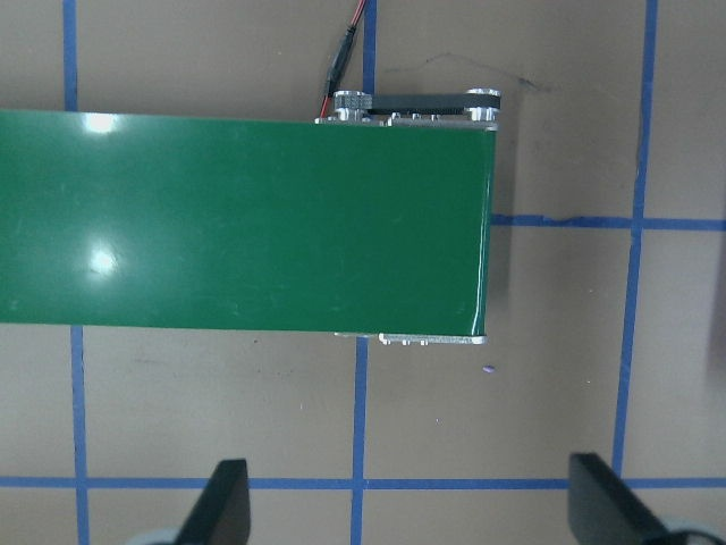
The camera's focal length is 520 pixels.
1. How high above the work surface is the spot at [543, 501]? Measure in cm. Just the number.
0.0
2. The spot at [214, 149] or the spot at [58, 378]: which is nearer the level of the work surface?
spot at [58, 378]
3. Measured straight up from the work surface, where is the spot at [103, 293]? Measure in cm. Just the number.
7.1
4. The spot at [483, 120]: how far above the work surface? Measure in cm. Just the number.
7.1
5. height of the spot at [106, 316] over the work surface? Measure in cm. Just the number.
7.2
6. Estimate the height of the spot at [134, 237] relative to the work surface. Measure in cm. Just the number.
7.0
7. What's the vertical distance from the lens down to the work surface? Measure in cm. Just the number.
45.2
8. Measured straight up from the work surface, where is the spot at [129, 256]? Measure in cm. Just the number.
7.0
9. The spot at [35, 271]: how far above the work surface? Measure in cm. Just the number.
7.1
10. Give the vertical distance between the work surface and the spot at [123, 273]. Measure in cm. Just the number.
7.1
